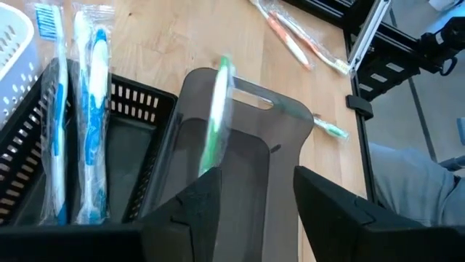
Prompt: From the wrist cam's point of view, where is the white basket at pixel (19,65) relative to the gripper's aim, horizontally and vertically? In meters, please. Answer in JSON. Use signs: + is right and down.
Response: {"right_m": -0.163, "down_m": -0.044}

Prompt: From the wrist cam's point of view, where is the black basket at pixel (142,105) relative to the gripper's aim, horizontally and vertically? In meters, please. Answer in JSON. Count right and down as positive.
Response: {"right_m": -0.104, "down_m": -0.001}

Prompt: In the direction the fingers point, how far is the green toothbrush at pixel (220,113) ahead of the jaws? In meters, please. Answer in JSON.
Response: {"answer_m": 0.109}

